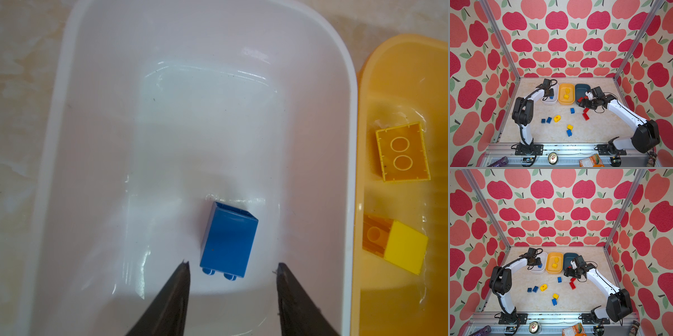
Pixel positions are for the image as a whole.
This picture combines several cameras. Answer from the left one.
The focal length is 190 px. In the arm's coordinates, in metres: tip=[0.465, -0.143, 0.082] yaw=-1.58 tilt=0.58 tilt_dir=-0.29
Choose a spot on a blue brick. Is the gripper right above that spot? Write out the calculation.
Blue brick: at (228, 239)
Going straight down, the gripper lands at: (222, 249)
Error right in the picture ~ 0.004 m
Error up in the picture ~ 0.006 m
Picture right, in the arm's axes = (cos(yaw), sin(yaw)) = (cos(-1.58), sin(-1.58)) = (-0.009, -1.000)
Picture up, in the arm's axes = (-sin(yaw), cos(yaw)) = (1.000, -0.009)
Move = error right * picture right + error up * picture up = 0.004 * (-0.009, -1.000) + 0.006 * (1.000, -0.009) = (0.006, -0.004) m
New position = tip + move = (0.465, -0.143) + (0.006, -0.004) = (0.471, -0.147) m
Distance to move = sqrt(0.006**2 + (-0.004)**2) = 0.007 m
Lined up (within 0.02 m)? 0.007 < 0.02, so yes
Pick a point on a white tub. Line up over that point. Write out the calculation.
White tub: at (99, 145)
Going straight down, the gripper lands at: (222, 249)
Error right in the picture ~ -0.078 m
Error up in the picture ~ 0.063 m
Picture right, in the arm's axes = (cos(yaw), sin(yaw)) = (cos(-1.58), sin(-1.58)) = (-0.009, -1.000)
Picture up, in the arm's axes = (-sin(yaw), cos(yaw)) = (1.000, -0.009)
Move = error right * picture right + error up * picture up = -0.078 * (-0.009, -1.000) + 0.063 * (1.000, -0.009) = (0.064, 0.077) m
New position = tip + move = (0.465, -0.143) + (0.064, 0.077) = (0.529, -0.066) m
Distance to move = sqrt(0.064**2 + 0.077**2) = 0.100 m
Lined up already (within 0.02 m)? 0.100 >= 0.02, so no
